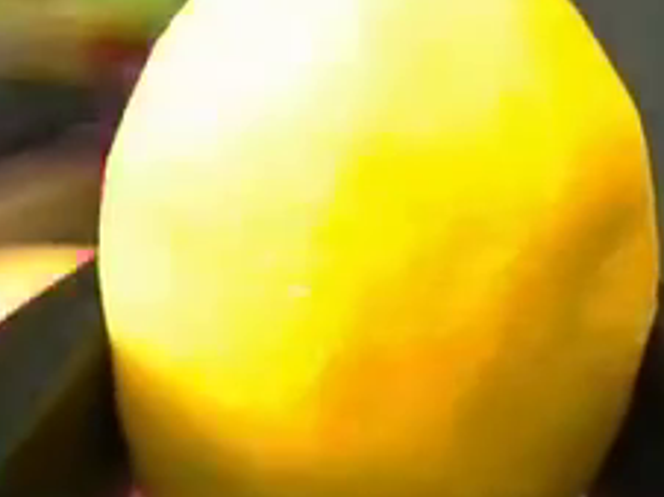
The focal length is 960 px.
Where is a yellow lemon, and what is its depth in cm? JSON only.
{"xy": [374, 254], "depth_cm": 7.2}
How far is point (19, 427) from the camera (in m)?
0.065
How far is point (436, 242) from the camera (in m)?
0.072
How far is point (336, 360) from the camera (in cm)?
7.3
